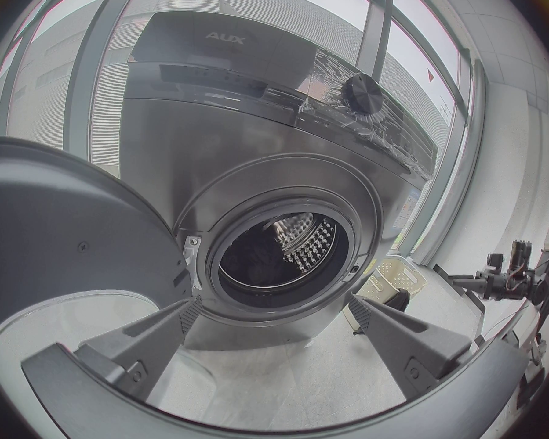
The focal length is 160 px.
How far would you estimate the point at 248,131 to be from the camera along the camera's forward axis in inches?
6.59

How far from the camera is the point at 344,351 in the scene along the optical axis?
567mm

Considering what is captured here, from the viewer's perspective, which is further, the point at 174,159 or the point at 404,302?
the point at 404,302

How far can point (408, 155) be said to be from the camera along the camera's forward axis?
227 mm

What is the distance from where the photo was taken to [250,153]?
0.182m

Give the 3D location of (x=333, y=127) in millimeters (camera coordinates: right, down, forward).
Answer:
(78, -120, 183)

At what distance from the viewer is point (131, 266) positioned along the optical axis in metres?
0.104

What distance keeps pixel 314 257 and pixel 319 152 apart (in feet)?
1.152

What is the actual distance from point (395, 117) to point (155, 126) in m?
0.349

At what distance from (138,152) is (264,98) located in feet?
0.533

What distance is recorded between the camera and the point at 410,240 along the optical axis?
1.500 m

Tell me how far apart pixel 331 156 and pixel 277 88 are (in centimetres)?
11.5

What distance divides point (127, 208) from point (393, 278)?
1.193 meters

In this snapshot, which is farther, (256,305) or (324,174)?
(256,305)

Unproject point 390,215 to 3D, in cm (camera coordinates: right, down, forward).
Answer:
(25.8, -0.8, 30.6)

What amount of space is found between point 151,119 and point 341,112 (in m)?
0.228

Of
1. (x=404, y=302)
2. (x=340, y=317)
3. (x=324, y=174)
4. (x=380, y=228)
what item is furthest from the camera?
(x=340, y=317)

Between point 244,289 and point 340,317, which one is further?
point 340,317

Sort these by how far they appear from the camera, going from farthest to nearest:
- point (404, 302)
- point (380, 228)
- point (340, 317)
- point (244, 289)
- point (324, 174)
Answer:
point (340, 317) → point (404, 302) → point (244, 289) → point (380, 228) → point (324, 174)

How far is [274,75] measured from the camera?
13.4 cm

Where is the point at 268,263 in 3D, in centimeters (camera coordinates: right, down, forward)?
(-2.0, 13.7, 48.9)

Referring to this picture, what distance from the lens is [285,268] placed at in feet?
1.656

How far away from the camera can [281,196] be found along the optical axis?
23.0cm
